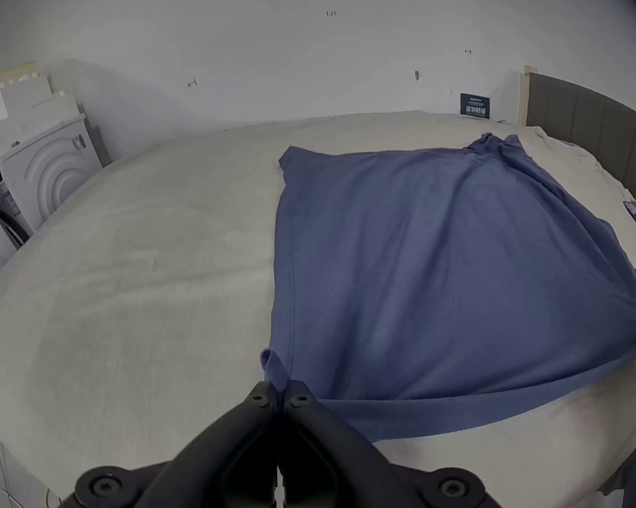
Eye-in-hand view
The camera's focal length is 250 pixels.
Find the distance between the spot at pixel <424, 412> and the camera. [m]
around 0.131 meters
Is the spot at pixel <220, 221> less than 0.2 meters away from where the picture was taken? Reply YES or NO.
NO
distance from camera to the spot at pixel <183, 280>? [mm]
around 240 millimeters
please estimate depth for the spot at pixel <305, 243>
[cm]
around 25.8 centimeters
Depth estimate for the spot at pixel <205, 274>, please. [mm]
around 245 millimeters
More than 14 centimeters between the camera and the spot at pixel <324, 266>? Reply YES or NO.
YES
